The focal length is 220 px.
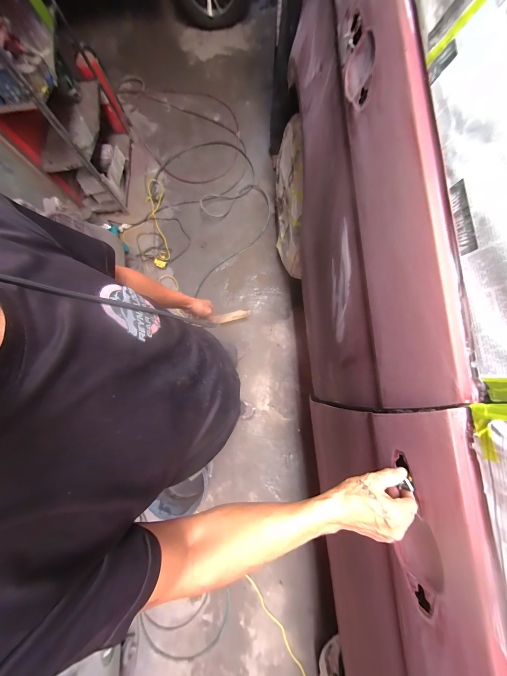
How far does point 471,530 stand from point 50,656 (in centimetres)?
48.1

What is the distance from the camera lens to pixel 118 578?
0.684 ft

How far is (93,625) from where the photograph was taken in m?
0.190

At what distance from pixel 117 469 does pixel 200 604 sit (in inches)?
64.33

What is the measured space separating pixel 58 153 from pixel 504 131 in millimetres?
1808

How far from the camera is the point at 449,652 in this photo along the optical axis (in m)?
0.326

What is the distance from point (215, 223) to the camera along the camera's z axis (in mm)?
1570

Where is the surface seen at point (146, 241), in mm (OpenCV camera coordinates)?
(-770, -697, 1600)

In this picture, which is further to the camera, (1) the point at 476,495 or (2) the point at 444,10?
(2) the point at 444,10

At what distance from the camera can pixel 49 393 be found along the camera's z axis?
168 mm

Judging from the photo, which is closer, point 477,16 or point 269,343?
point 477,16

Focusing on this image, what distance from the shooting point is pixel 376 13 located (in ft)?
1.497

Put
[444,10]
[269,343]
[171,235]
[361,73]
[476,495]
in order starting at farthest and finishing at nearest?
[171,235]
[269,343]
[361,73]
[444,10]
[476,495]

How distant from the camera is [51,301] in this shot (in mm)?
197

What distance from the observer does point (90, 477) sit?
18.1 centimetres

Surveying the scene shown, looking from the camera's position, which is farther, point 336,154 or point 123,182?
point 123,182

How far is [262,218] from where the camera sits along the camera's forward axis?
159.8 centimetres

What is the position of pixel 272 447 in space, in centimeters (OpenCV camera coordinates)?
(11.3, 64.6, 131.1)

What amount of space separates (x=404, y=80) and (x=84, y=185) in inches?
70.02

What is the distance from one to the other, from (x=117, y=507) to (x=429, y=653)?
1.829 feet

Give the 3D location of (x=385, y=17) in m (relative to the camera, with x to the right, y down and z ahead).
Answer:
(0.261, -0.636, 0.440)

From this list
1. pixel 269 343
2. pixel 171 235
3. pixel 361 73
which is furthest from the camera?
pixel 171 235

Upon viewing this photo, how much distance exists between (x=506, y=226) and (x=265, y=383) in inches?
47.52
